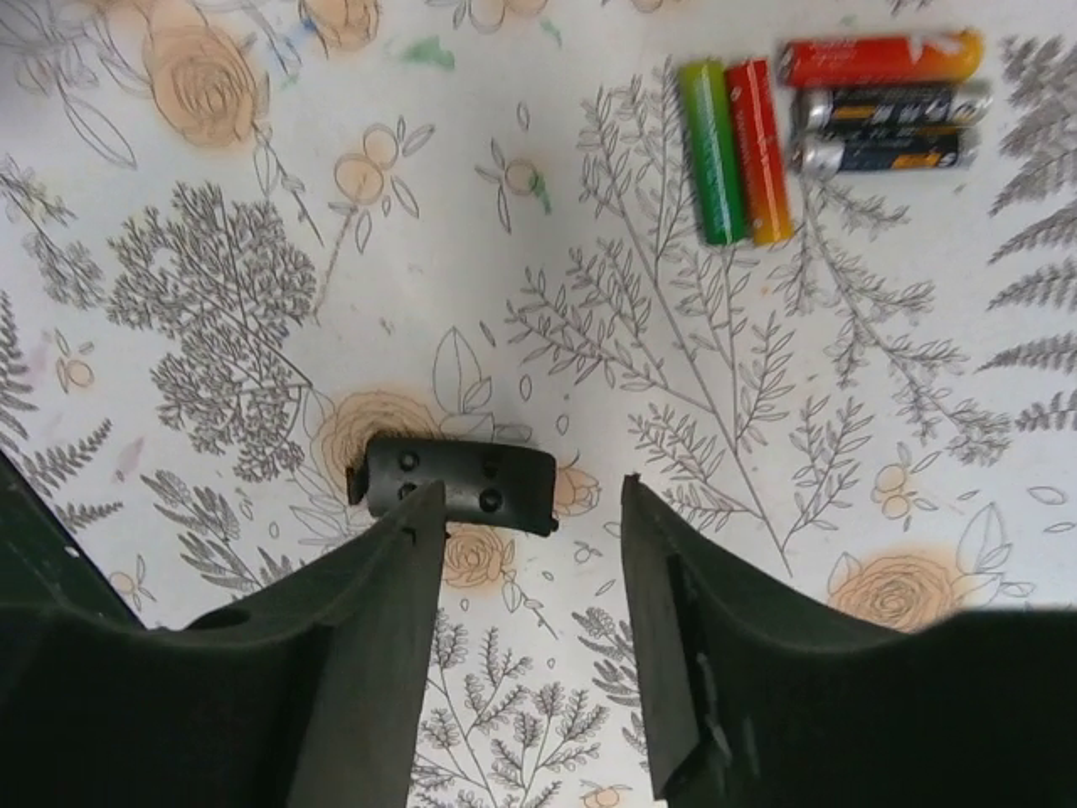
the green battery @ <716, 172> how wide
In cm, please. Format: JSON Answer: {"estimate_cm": 1.0}
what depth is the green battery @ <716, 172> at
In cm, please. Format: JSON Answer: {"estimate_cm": 15.9}
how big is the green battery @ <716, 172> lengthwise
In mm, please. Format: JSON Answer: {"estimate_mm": 42}
